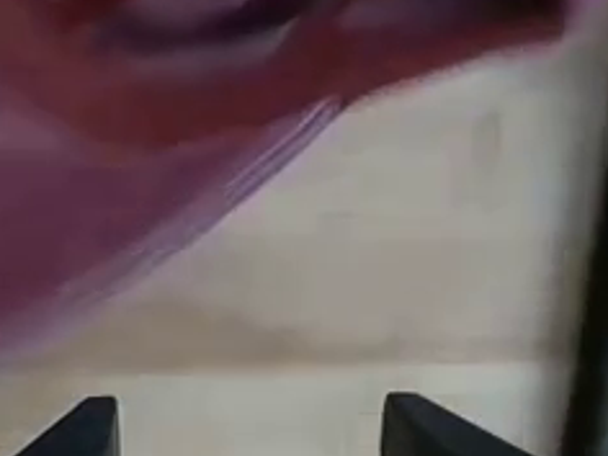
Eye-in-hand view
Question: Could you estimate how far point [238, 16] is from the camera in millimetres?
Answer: 245

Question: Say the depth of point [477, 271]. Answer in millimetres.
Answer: 294

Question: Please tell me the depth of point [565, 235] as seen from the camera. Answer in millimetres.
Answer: 300

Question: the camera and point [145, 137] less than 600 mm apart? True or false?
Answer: true

